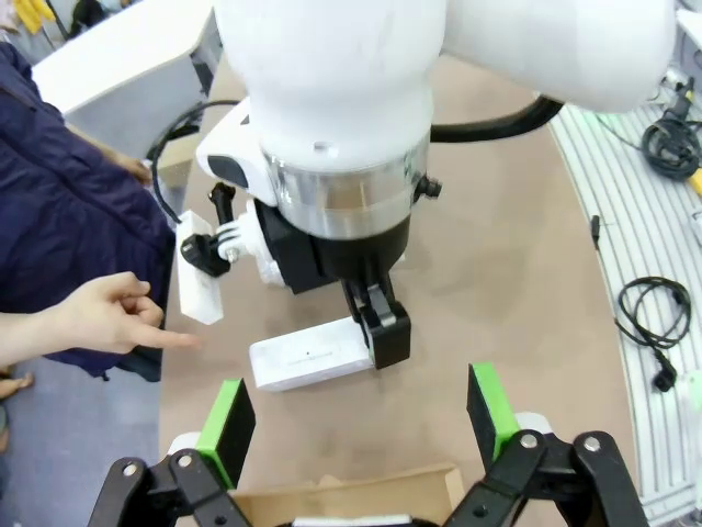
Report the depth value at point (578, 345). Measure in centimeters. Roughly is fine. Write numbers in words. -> forty-two centimetres
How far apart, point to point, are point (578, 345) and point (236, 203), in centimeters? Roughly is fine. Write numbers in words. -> fifty-one centimetres
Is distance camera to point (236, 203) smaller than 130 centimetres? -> yes
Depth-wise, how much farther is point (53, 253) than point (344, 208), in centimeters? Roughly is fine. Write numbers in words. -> twenty-six centimetres
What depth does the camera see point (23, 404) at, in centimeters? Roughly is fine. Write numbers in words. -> one hundred fifty-four centimetres
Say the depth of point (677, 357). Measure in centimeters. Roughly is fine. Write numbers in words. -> forty-nine centimetres
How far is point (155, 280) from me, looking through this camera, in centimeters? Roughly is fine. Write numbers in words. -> sixty-five centimetres
